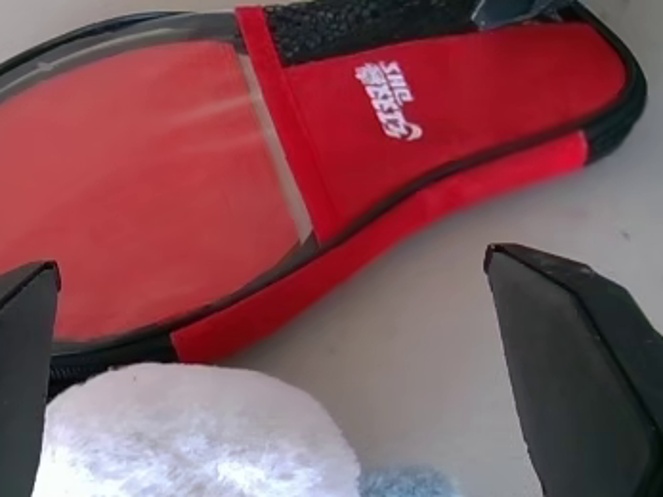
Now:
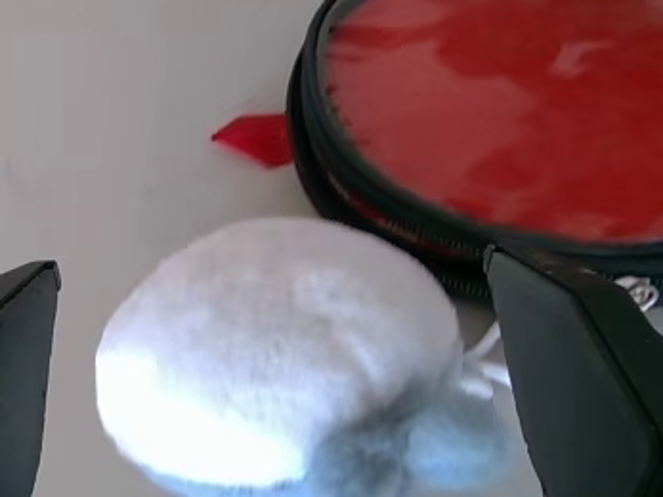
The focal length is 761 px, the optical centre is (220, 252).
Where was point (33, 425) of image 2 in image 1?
on the gripper
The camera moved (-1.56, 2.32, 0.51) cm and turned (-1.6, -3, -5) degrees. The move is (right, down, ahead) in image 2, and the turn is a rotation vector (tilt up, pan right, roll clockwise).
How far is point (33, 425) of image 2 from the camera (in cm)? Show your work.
Same point in image 1: it moves with the camera, so can't triangulate
Estimated depth ≈ 10.9 cm
